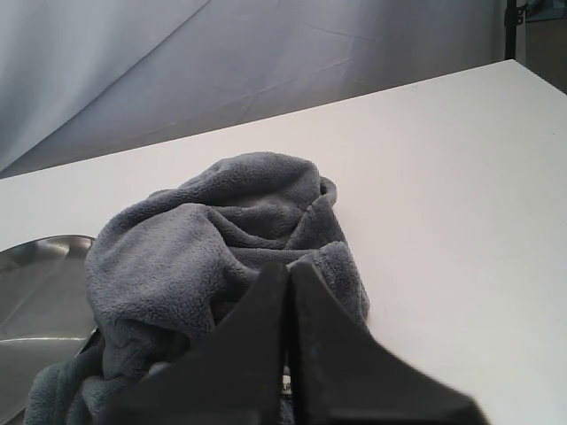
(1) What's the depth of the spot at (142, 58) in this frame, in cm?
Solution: 74.1 cm
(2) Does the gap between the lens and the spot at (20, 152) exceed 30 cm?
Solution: Yep
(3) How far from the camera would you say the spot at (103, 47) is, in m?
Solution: 0.726 m
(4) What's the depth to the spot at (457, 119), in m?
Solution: 0.455 m
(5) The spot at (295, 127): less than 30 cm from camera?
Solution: Nope
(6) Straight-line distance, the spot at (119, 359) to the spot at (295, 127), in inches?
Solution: 14.9 in
